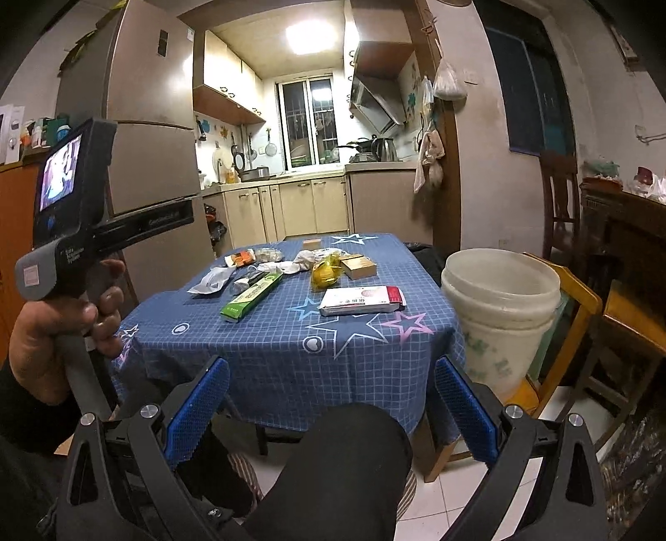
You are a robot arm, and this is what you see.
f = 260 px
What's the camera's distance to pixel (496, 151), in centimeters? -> Roughly 106.8 centimeters
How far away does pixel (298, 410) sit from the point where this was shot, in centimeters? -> Roughly 38.8 centimeters
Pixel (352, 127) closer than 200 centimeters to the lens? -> No
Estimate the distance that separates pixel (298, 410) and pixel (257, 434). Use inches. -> Roughly 16.4 inches
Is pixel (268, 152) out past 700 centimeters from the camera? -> No
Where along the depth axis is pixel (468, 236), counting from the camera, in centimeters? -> Roughly 126.5 centimeters
